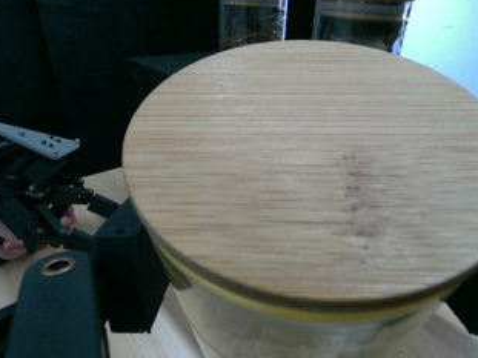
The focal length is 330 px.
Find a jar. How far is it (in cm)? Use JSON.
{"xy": [361, 16], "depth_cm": 21.0}
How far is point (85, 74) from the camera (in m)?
1.165
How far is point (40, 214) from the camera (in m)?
0.334
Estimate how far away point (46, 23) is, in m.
1.030
